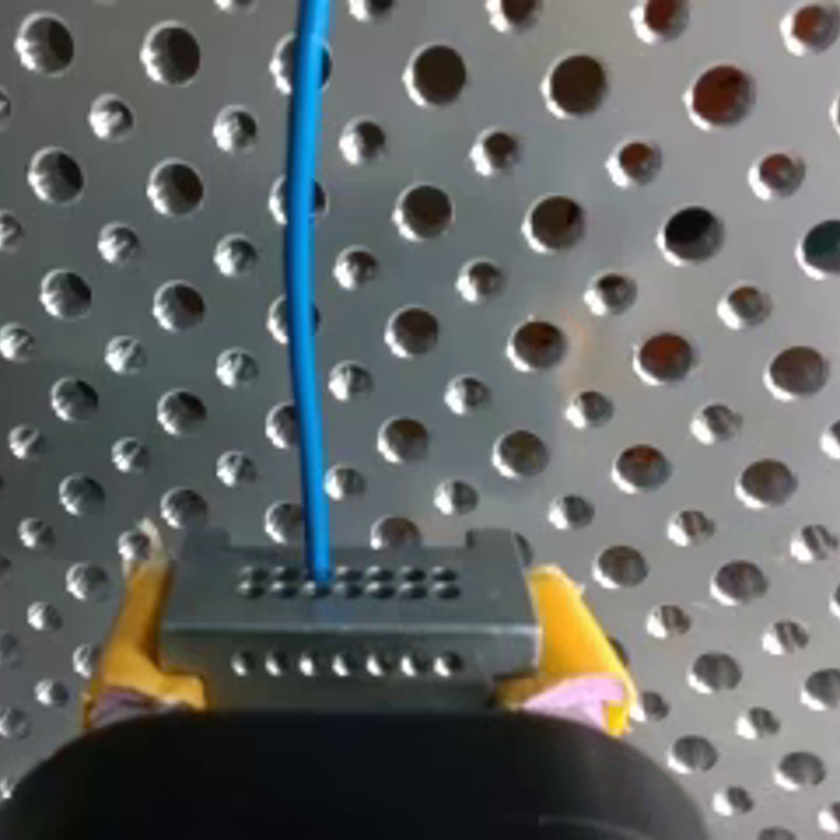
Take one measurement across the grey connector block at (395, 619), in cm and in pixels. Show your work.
True span ≈ 3.7 cm
Edges: (162, 623), (533, 618)
Span in the image = √((533 − 162)² + (623 − 618)²) = 371 px
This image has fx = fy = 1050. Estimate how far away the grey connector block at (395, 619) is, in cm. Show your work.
Distance from the camera = focal length × true span ÷ span in the image = 1050 × 3.7 ÷ 371 = 10.5 cm
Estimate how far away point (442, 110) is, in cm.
15.7
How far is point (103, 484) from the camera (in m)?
0.198
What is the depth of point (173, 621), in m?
0.107
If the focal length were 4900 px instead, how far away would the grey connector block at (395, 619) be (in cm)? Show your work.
Distance from the camera = focal length × true span ÷ span in the image = 4900 × 3.7 ÷ 371 = 48.9 cm
